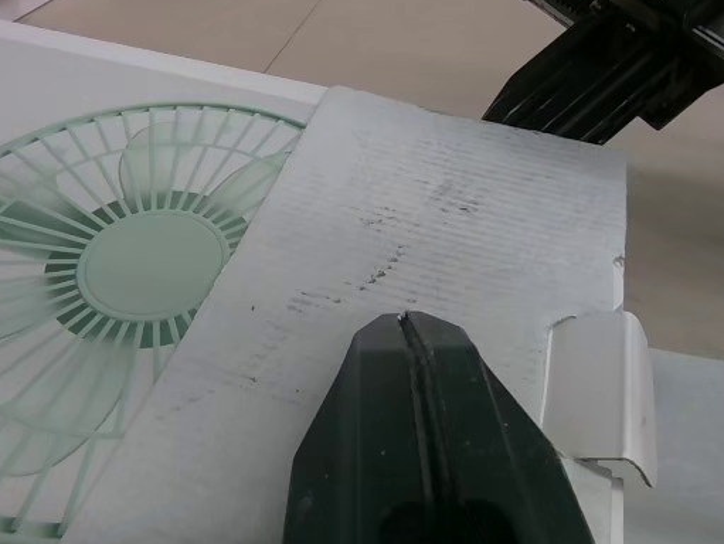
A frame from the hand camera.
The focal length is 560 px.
Prompt: which is nearer, the point at (337, 316) or the point at (641, 10)
Response: point at (337, 316)

Prompt: I'm checking: the point at (138, 238) further than 0.26 m from the camera? (Y/N)
Response: N.

Prompt: Would the point at (529, 302) be more than 0.062 m from the camera in this shot? (Y/N)
Response: Y.

Prompt: Kindly provide the distance between the point at (65, 140) and the point at (337, 316). Give it in meters. Digits only.
Response: 0.08

Prompt: Of the point at (184, 349) and the point at (125, 143), which has the smaller depth?
Response: point at (184, 349)

